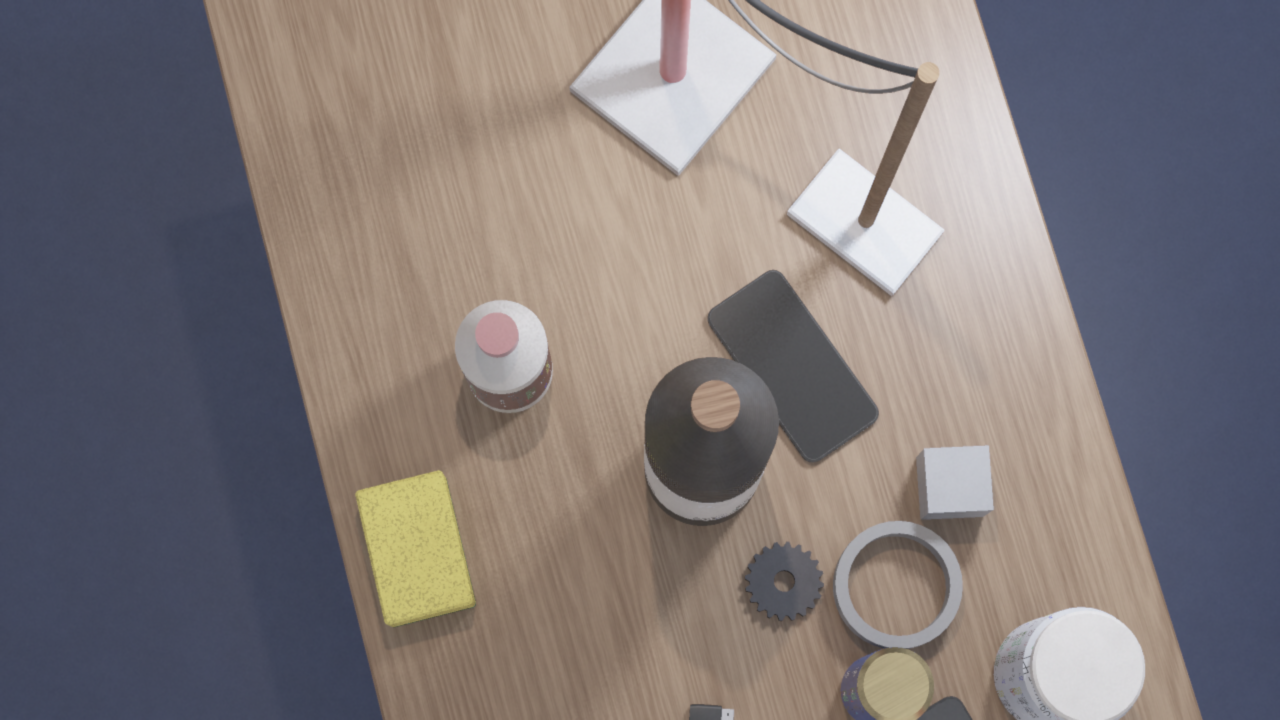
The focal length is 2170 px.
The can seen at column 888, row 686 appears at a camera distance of 1.5 m.
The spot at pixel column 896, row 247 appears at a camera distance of 1.7 m.
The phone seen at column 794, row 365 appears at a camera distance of 1.7 m.
